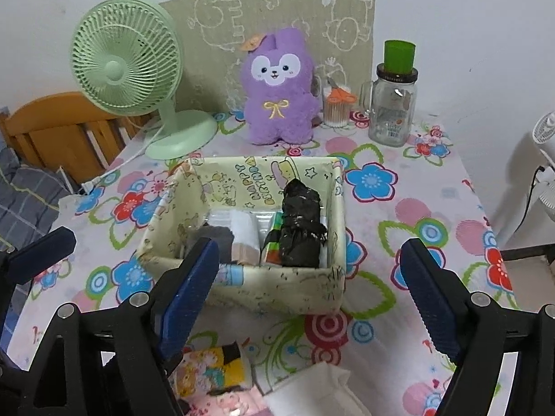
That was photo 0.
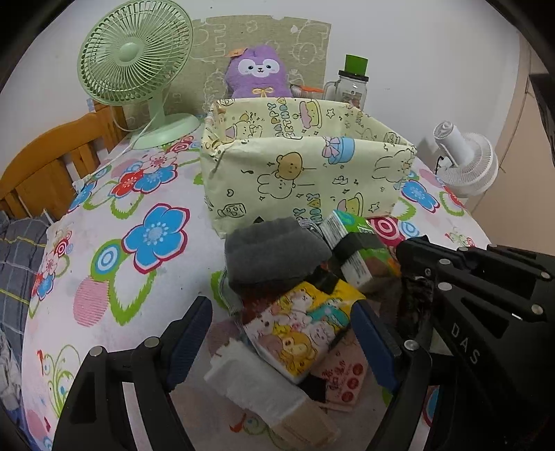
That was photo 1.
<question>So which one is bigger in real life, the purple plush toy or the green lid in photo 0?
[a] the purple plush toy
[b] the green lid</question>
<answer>a</answer>
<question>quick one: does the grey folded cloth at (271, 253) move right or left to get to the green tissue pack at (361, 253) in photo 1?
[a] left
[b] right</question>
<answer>b</answer>
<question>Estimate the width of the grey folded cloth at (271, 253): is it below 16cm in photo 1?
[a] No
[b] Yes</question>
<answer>b</answer>
